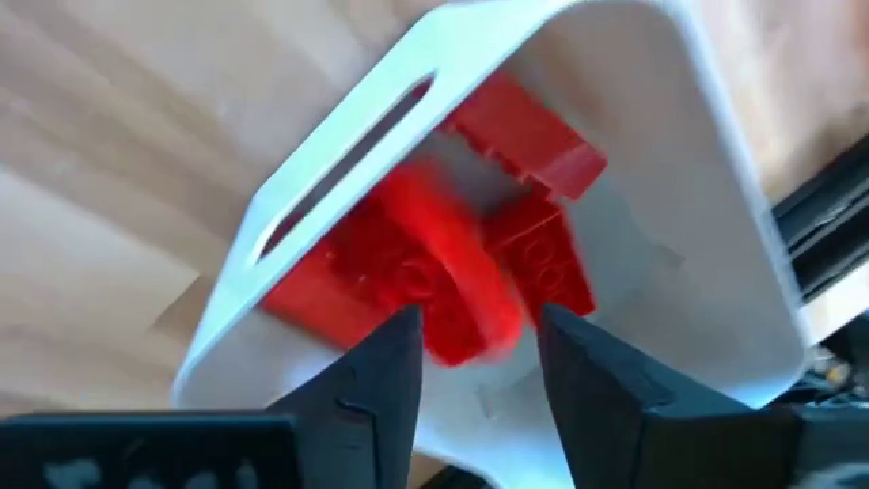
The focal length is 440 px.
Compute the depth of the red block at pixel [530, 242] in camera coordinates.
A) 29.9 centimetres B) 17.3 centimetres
B)
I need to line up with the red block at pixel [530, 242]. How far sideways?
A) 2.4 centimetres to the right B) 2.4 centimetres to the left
A)
